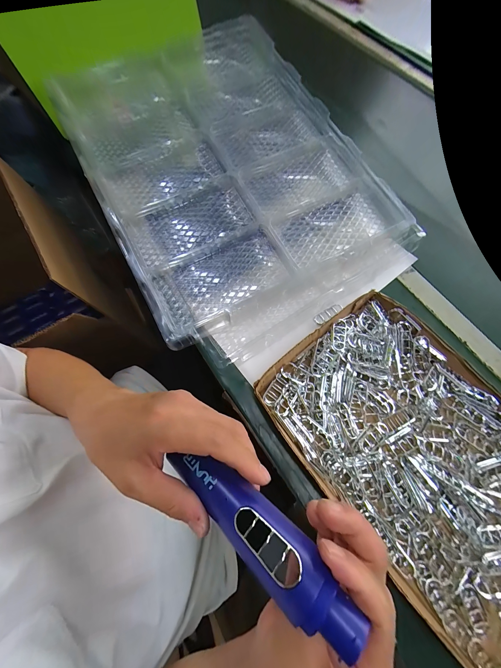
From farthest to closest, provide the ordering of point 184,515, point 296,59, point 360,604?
1. point 296,59
2. point 184,515
3. point 360,604

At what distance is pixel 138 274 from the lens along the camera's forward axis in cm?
35.6

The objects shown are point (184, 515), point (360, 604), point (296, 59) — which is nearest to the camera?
point (360, 604)

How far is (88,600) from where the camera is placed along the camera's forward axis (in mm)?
222

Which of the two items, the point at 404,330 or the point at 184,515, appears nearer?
the point at 184,515

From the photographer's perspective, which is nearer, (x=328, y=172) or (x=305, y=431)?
(x=305, y=431)

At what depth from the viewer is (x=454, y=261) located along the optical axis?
0.708 meters

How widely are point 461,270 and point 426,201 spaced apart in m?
0.261

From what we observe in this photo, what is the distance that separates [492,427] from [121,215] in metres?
0.632

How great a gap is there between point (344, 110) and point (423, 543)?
2.933ft

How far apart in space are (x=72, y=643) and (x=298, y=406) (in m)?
0.293

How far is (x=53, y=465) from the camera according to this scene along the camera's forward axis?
9.92 inches

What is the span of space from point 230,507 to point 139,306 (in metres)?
0.898

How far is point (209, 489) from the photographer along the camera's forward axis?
18.5cm

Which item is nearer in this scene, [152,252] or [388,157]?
[152,252]

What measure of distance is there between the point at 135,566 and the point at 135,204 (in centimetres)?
49.4

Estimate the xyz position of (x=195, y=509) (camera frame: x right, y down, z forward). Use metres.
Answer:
(-0.039, 0.126, 0.179)

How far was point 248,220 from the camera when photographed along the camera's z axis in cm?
41.0

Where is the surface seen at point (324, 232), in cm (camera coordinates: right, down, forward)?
(12.0, -16.7, 40.6)

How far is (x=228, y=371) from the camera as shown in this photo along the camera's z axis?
0.379 metres

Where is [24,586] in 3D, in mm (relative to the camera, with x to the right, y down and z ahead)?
(-174, 194, 191)

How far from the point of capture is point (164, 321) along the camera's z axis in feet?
1.120

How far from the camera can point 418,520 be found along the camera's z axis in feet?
1.004
